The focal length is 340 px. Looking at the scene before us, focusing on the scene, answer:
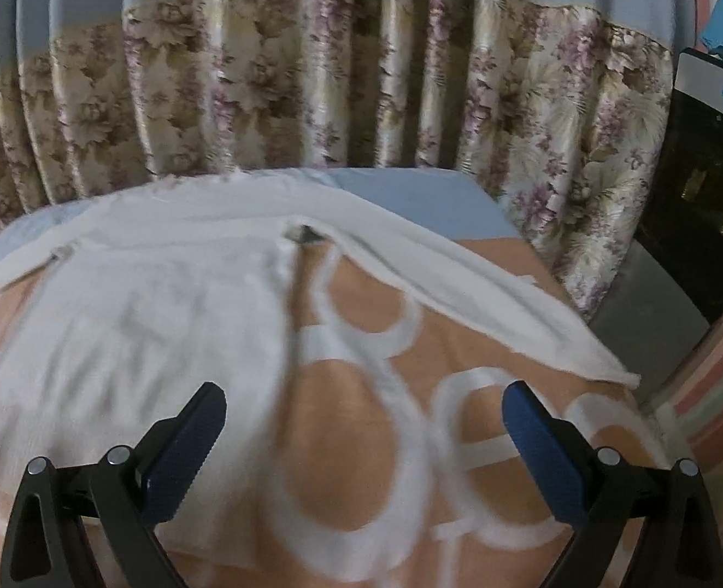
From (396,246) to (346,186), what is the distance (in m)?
0.169

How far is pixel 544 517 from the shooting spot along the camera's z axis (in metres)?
0.163

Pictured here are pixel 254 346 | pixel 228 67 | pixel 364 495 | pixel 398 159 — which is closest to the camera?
pixel 364 495

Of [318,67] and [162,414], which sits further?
[318,67]

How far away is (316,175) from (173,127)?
44.9cm

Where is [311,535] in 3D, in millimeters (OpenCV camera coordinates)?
(-29, 143, 162)

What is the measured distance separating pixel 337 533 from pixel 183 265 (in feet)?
1.024

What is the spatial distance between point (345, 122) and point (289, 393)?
59.3 cm

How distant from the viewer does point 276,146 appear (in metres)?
0.734

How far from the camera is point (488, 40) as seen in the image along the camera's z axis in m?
0.503

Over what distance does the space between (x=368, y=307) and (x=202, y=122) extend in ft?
2.303

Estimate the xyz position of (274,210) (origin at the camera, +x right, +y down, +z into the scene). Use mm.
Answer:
(-118, -113, 436)

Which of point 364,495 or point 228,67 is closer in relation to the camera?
point 364,495

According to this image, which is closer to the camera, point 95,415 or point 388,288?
point 95,415

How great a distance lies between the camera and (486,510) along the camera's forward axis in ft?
0.567

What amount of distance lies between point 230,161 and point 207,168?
0.568ft

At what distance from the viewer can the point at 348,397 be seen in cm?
23.8

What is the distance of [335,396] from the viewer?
0.783 feet

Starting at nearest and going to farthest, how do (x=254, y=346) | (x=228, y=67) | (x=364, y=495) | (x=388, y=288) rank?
(x=364, y=495) → (x=254, y=346) → (x=388, y=288) → (x=228, y=67)

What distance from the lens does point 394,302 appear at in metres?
0.315

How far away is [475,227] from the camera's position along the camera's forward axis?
43.1 centimetres

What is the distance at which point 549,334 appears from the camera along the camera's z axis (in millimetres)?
274

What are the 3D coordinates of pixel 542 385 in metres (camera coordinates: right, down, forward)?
(0.151, 0.077, 0.245)
